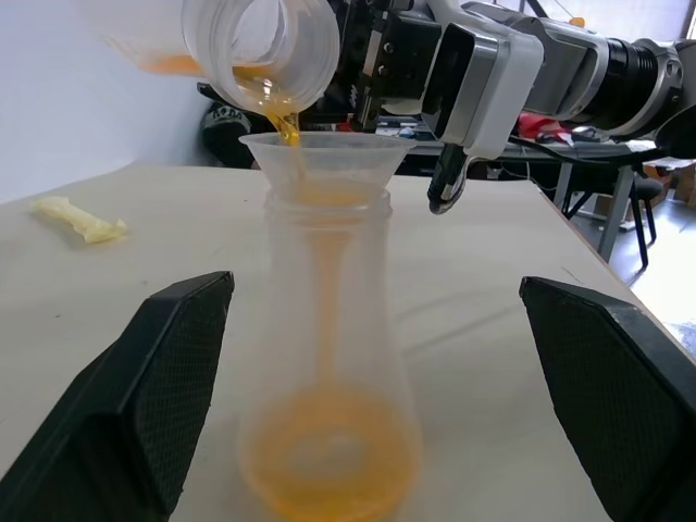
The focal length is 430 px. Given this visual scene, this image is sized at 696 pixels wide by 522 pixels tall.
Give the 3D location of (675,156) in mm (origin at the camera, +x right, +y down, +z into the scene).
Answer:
(235, -77, 302)

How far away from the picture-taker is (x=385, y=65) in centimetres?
18.6

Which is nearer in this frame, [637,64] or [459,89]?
[459,89]

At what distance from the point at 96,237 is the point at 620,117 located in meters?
0.502

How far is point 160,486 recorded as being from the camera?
0.063 meters

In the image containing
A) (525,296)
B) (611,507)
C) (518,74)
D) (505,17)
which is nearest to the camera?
(611,507)

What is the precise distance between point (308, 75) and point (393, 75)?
3.8 centimetres

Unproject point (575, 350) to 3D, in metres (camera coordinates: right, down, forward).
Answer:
(0.042, 0.016, 0.078)

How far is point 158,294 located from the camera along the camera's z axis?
83 mm

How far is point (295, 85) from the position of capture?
0.588ft

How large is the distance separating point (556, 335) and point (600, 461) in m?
0.024

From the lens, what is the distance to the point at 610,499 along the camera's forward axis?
68 millimetres

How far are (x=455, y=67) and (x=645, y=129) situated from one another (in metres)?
0.199

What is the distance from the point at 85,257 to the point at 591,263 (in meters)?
0.521

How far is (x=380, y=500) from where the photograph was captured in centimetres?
18.1

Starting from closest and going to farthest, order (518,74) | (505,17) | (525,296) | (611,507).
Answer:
(611,507) → (525,296) → (518,74) → (505,17)

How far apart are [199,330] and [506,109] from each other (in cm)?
14.4

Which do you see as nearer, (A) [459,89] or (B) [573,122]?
(A) [459,89]

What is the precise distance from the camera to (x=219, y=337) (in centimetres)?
9.2

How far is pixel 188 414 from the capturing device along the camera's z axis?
0.072 metres

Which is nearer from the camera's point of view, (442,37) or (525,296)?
(525,296)

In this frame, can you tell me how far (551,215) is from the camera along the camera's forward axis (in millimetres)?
592

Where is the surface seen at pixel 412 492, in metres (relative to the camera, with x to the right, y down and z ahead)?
(0.028, 0.100, 0.185)
